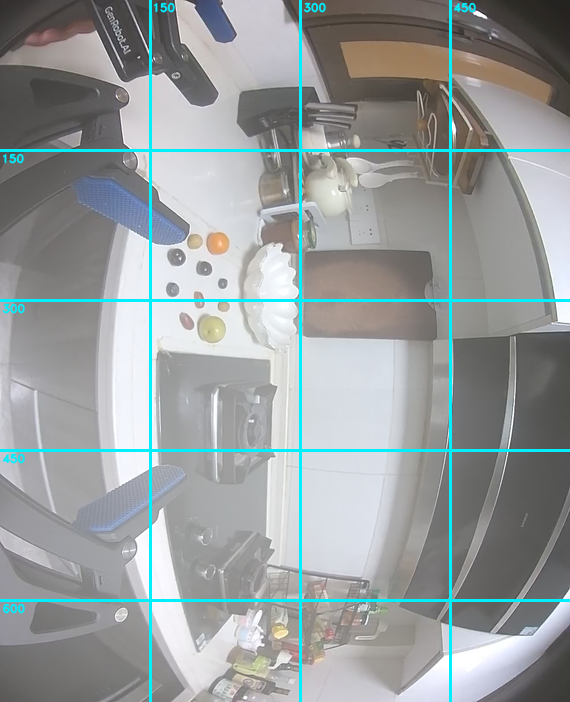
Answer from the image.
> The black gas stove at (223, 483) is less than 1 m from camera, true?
yes
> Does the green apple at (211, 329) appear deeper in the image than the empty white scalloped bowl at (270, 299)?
no
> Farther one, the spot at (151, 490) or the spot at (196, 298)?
spot at (196, 298)
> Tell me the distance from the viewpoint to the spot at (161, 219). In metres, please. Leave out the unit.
0.085
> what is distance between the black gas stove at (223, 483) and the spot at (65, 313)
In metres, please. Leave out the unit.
0.449
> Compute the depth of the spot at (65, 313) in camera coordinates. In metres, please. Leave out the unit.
0.388
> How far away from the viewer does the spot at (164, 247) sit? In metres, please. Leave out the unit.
0.378
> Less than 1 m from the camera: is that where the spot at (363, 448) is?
yes
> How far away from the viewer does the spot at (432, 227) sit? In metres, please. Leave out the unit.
0.672
